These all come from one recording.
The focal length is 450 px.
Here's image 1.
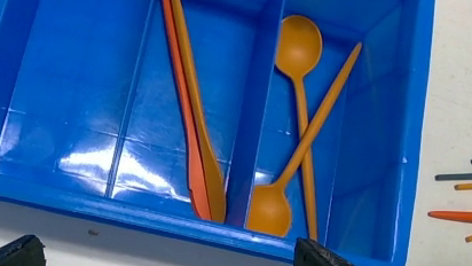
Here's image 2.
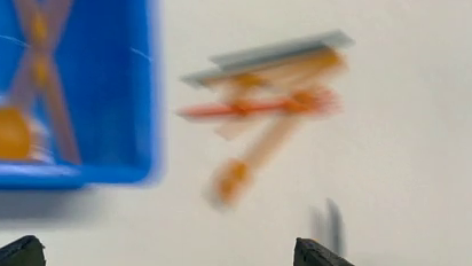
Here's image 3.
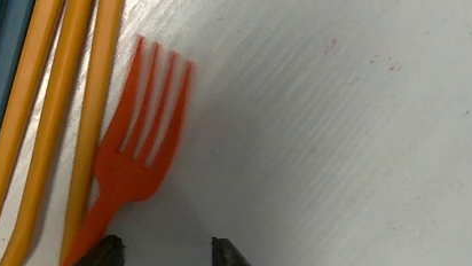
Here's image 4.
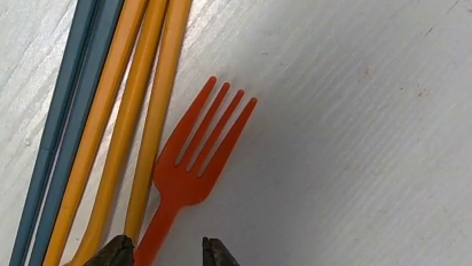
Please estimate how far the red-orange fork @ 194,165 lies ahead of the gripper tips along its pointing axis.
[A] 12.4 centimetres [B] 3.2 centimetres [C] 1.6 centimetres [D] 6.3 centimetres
B
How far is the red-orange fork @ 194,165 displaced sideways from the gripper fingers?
Right by 0.9 centimetres
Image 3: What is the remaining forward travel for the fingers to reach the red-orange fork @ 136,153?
1.8 centimetres
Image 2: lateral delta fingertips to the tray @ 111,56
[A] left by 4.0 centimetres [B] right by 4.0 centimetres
A
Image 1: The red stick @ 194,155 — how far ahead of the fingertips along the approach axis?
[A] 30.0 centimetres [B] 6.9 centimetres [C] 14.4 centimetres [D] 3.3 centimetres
C
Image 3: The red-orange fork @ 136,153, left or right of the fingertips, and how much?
Left by 0.9 centimetres
